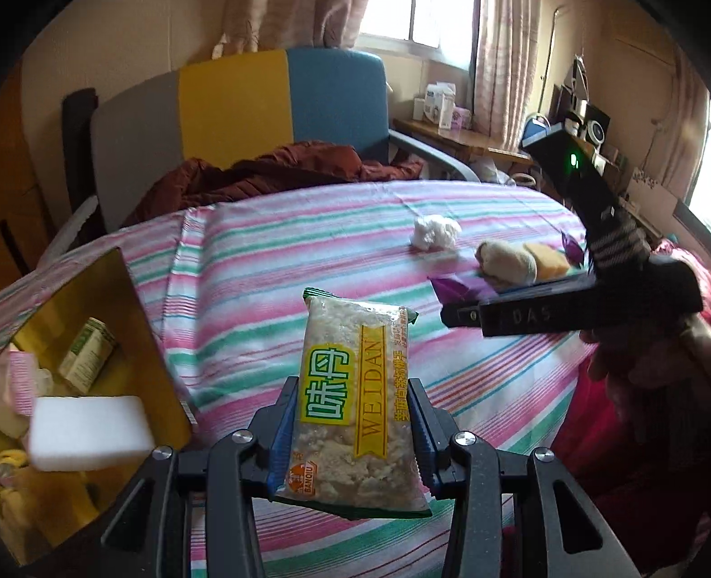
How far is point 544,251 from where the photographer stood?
0.317 metres

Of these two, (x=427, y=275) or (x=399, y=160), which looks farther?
(x=399, y=160)

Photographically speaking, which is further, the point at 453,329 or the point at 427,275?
the point at 427,275

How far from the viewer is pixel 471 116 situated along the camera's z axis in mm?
1281

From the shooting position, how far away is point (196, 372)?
20.0cm

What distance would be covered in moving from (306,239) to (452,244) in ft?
0.623

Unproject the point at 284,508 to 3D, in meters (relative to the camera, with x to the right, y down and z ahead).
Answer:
(-0.043, 0.132, 0.125)

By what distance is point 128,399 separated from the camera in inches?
5.00

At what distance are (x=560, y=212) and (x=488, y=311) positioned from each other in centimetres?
67.5

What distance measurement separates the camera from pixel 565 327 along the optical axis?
0.097 m

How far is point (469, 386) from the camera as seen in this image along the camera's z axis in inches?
7.91

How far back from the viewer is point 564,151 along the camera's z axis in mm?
95

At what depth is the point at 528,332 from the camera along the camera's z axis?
0.372ft

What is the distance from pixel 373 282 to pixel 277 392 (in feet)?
0.499

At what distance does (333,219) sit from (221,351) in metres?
0.246

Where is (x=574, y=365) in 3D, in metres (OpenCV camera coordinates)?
(0.232, 0.074, 0.216)

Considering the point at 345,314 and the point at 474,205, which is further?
the point at 474,205

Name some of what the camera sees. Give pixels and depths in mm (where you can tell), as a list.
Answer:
- small green-and-white carton [84,357]
- striped cloth [308,247]: 330 mm
- white foam block [89,431]
- clear snack packet [355,347]
- open box [129,310]: 234 mm
